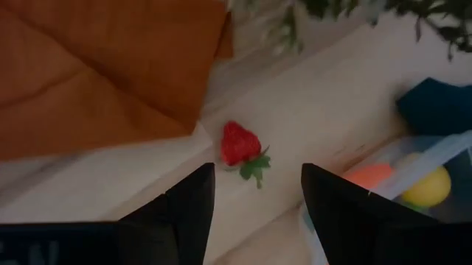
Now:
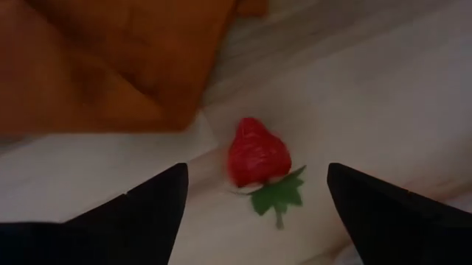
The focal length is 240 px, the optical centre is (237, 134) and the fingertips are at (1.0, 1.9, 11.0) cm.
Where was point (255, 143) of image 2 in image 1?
[236, 137]
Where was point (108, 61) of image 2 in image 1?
[139, 97]
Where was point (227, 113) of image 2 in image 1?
[216, 121]
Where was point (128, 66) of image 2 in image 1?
[152, 99]
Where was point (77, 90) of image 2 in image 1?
[128, 118]
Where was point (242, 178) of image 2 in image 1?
[231, 160]
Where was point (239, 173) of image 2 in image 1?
[229, 157]
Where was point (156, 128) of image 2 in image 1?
[175, 135]
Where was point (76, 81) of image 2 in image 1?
[127, 113]
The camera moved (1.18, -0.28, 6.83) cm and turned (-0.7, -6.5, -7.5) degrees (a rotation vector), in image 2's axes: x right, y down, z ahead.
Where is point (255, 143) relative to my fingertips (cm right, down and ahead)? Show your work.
In image 1: (236, 137)
Lens distortion: small
Corrected for the turn = (236, 137) rotated by (0.7, 6.5, 7.5) degrees = (263, 136)
Disparity in x = 263 - 255 = 8 px, too small to triangulate
Depth ~ 11.0 cm
Right of the camera = (x - centre x) * depth / focal length = (255 - 237) * 11.0 / 240 = 0.8 cm
Down from the camera = (y - centre y) * depth / focal length = (143 - 134) * 11.0 / 240 = 0.4 cm
From the fingertips = (right, down, depth) - fingertips = (0.8, 0.4, 11.0) - (1.0, 1.9, 11.0) = (-0.2, -1.5, 0.0) cm
Between the fingers? maybe
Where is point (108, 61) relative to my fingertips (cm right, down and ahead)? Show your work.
In image 1: (139, 97)
Lens distortion: small
Corrected for the turn = (139, 97) rotated by (0.7, 6.5, 7.5) degrees = (175, 85)
Disparity in x = 175 - 108 = 67 px
Pixels from centre = 175 - 237 = -62 px
Depth = (focal length * move right - pixels from centre * move ahead) / disparity = (240 * 1.18 - (-62) * 6.83) / 67 = (283.2 - (-423.46)) / 67 = 706.66 / 67 = 10.5 cm
Right of the camera = (x - centre x) * depth / focal length = (108 - 237) * 10.5 / 240 = -5.6 cm
Down from the camera = (y - centre y) * depth / focal length = (61 - 134) * 10.5 / 240 = -3.2 cm
From the fingertips = (right, down, depth) - fingertips = (-5.6, -3.2, 10.5) - (1.0, 1.9, 11.0) = (-6.6, -5.1, -0.5) cm
Between the fingers? no
